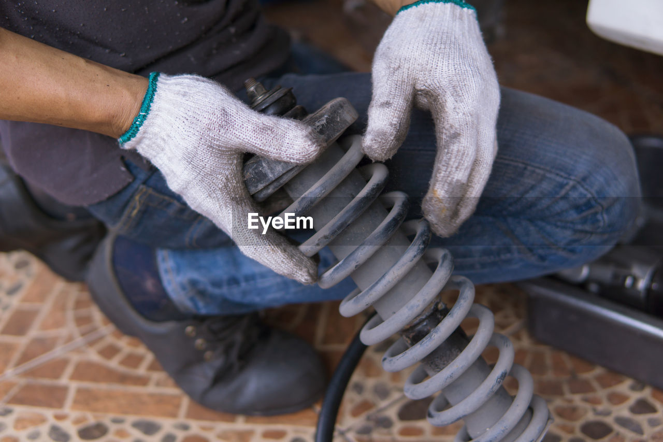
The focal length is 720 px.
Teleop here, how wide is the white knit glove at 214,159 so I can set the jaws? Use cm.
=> The white knit glove at 214,159 is roughly 8.9 centimetres across.
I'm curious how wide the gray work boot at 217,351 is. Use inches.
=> A gripper closing on the gray work boot at 217,351 needs an opening of about 3.7 inches.
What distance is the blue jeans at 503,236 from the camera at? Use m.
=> The range from the camera to the blue jeans at 503,236 is 0.677 metres.
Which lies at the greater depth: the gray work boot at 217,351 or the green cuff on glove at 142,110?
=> Of the gray work boot at 217,351 and the green cuff on glove at 142,110, the camera is farther from the gray work boot.
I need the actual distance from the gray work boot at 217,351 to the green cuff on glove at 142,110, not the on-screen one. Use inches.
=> The distance separating the gray work boot at 217,351 and the green cuff on glove at 142,110 is roughly 11.9 inches.
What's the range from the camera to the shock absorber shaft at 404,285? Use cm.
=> The depth of the shock absorber shaft at 404,285 is 52.7 centimetres.
